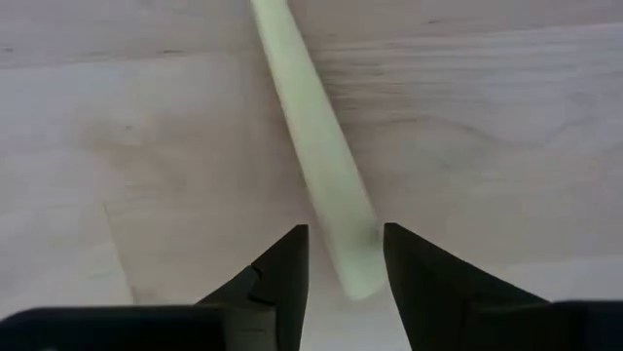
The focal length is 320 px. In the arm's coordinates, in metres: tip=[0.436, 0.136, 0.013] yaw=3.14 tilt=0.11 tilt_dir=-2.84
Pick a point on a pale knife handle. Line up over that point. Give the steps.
Pale knife handle: pixel (321, 166)
Spot straight below the gripper: (338, 222)
Error right in the picture ~ -0.006 m
Error up in the picture ~ 0.021 m
Picture right, in the arm's axes = (cos(yaw), sin(yaw)) = (cos(3.14), sin(3.14)) = (-1.000, 0.002)
Picture up, in the arm's axes = (-sin(yaw), cos(yaw)) = (-0.002, -1.000)
Move = error right * picture right + error up * picture up = -0.006 * (-1.000, 0.002) + 0.021 * (-0.002, -1.000) = (0.006, -0.021) m
Target = tip + move = (0.436, 0.136) + (0.006, -0.021) = (0.442, 0.115) m
Distance to move = sqrt(0.006**2 + (-0.021)**2) = 0.022 m
Lined up already (within 0.02 m)? 0.022 >= 0.02, so no
